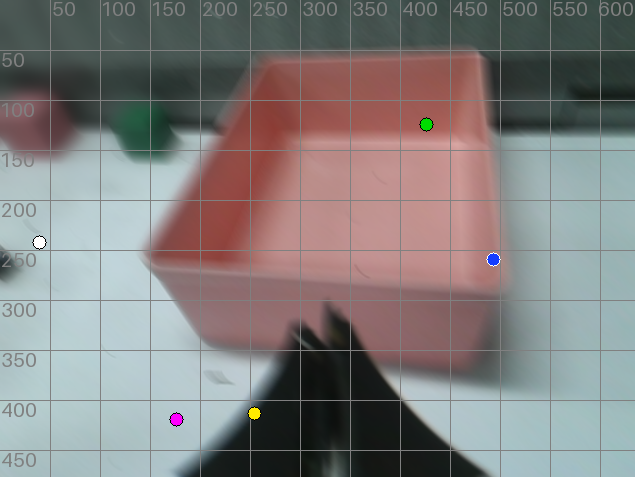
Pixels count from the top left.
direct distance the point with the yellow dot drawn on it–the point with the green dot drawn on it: 526mm
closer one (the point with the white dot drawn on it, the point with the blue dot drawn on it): the point with the blue dot drawn on it
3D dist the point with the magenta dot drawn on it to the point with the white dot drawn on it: 280mm
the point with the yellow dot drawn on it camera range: 78mm
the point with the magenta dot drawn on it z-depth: 359mm
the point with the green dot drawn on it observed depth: 564mm
